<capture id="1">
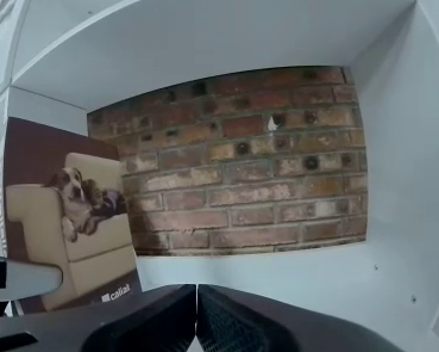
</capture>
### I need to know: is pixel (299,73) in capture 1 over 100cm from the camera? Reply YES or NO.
NO

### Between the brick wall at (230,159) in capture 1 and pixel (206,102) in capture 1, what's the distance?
About 16.6cm, straight-line.

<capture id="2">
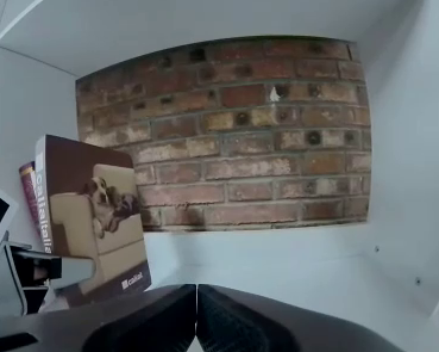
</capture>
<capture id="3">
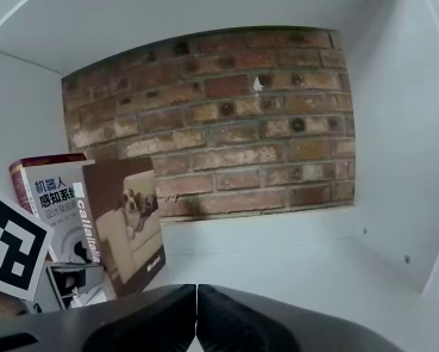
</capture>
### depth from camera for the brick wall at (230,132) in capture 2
I'd say 43.7cm.

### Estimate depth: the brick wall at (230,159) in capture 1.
About 47.0cm from the camera.

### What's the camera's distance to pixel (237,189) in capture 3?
About 46.4cm.

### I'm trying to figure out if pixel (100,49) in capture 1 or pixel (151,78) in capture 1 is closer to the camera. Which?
Pixel (100,49) in capture 1 is closer to the camera.

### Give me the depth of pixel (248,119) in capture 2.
Looks like 43.2cm.

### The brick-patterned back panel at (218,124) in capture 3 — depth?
Roughly 44.3cm.

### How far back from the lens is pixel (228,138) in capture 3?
44.8cm.

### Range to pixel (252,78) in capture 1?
Somewhere near 45.9cm.

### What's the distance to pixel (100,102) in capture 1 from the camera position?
It's 40.4cm away.

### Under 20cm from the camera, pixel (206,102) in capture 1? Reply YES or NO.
NO

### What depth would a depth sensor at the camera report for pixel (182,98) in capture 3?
Roughly 43.4cm from the viewpoint.

